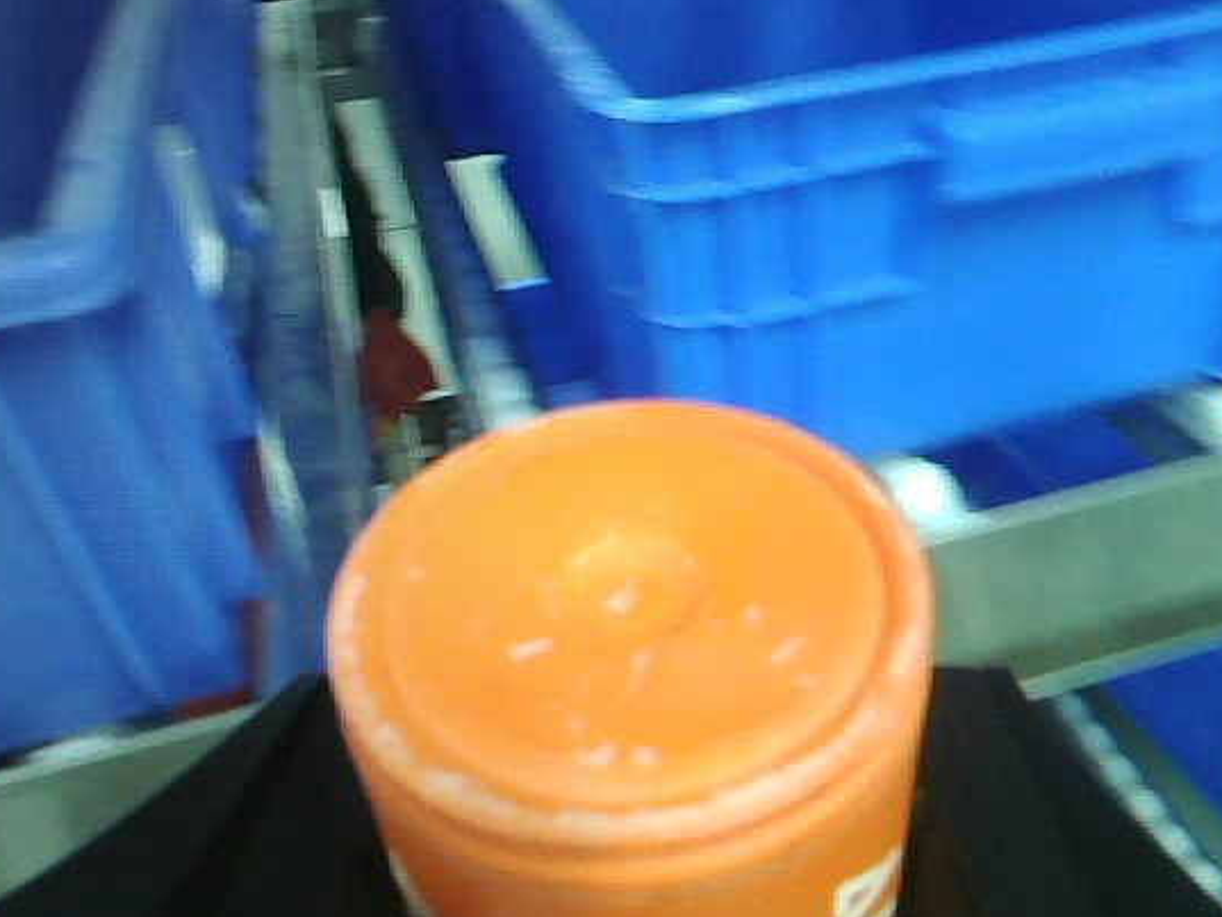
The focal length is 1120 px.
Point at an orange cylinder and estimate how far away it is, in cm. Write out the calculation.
Position in the image: (631, 610)
Edge pixels: (337, 709), (927, 709)
Apparent span = 927 - 337 = 590 px
Physical span ~ 4.4 cm
Distance from the camera = focal length * physical span / apparent span = 1120 * 4.4 / 590 = 8.4 cm
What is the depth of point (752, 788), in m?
0.08
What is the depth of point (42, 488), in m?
0.31
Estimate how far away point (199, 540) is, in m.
0.35
